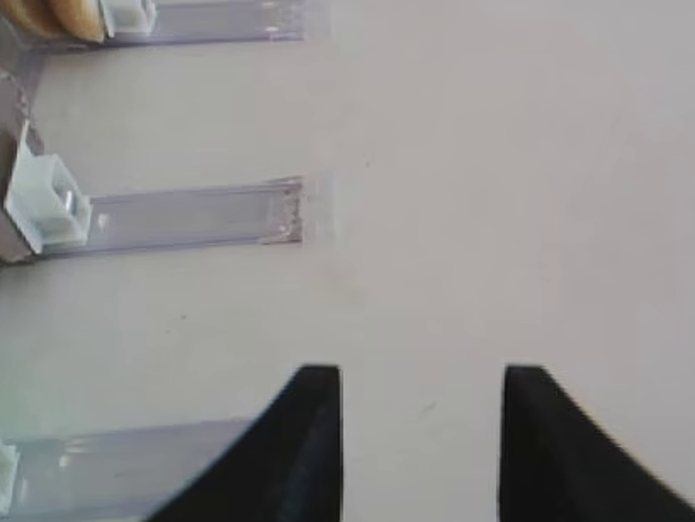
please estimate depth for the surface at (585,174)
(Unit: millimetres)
That's 377 millimetres.
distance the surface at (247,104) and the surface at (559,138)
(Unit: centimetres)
Close to 15.3 centimetres.
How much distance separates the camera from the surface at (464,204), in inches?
Roughly 14.5 inches from the viewpoint.
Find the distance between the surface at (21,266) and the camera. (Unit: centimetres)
Its depth is about 35.4 centimetres.
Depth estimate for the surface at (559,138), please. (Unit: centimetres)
I'd say 39.1 centimetres.
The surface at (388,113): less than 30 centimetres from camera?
No
